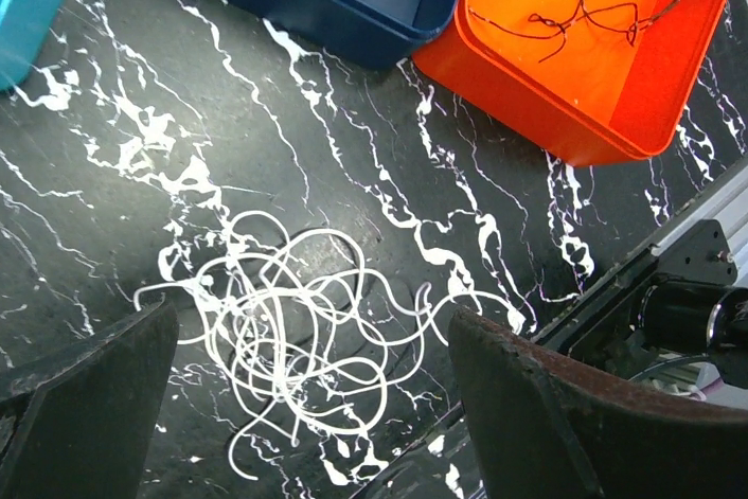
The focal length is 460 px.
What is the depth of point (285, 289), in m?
0.294
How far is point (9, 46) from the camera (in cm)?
20.8
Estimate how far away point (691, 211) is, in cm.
40.4
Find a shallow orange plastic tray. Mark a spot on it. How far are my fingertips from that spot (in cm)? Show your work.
Where the fingertips would meet: pixel (308, 313), depth ≈ 14.9 cm
Shallow orange plastic tray: pixel (540, 100), depth ≈ 28.4 cm
Ahead = object depth - fingertip depth = 28.4 - 14.9 = 13.5 cm
Right of the fingertips ≈ 14.3 cm
Down from the fingertips ≈ -11.7 cm
Distance = sqrt(ahead^2 + right^2 + down^2) = sqrt(13.5^2 + 14.3^2 + (-11.7)^2) = 22.9 cm
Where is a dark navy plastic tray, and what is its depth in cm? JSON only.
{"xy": [369, 31], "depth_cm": 25.2}
